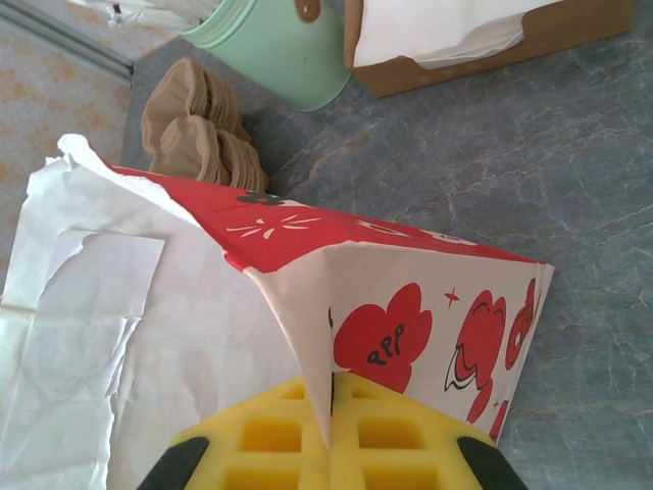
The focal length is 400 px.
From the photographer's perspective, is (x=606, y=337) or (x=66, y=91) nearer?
(x=606, y=337)

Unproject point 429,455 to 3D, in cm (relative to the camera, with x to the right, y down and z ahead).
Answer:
(1.5, 3.2, 5.9)

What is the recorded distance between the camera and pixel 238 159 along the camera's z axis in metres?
0.39

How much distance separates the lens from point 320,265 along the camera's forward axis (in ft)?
0.26

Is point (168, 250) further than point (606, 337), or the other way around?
point (606, 337)

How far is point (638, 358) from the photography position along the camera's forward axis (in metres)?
0.25

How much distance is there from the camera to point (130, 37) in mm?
704

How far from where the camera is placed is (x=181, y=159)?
42.1 cm

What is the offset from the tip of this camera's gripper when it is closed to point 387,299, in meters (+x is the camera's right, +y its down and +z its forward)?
(0.014, -0.020, 0.011)

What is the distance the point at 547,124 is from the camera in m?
0.30

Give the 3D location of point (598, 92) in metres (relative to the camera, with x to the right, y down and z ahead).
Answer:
(0.192, -0.107, 0.283)

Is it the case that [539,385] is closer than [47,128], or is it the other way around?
[539,385]

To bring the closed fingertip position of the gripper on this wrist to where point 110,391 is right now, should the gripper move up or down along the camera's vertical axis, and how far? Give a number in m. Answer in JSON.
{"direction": "down", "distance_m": 0.035}

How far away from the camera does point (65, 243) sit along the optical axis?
0.15 m

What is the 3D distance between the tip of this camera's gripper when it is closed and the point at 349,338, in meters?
0.01

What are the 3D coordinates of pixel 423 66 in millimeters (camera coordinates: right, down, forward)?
(78, -146, 332)

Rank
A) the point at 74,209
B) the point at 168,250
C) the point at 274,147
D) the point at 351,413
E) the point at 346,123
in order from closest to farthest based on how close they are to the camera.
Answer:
the point at 351,413 < the point at 74,209 < the point at 168,250 < the point at 346,123 < the point at 274,147

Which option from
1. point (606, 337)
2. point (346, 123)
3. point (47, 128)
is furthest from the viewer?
point (47, 128)

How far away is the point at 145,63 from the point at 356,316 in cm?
78.5

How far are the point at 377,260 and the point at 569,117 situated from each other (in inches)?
10.71

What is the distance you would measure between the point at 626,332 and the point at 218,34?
1.218 ft

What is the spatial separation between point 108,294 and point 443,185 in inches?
10.49

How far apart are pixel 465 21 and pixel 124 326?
1.012ft

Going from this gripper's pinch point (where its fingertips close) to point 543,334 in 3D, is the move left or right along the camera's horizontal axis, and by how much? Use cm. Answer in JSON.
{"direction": "right", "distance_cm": 15.0}

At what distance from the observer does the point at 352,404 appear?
0.07 m

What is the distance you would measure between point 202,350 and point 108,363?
0.137ft

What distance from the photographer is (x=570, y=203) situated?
28.2cm
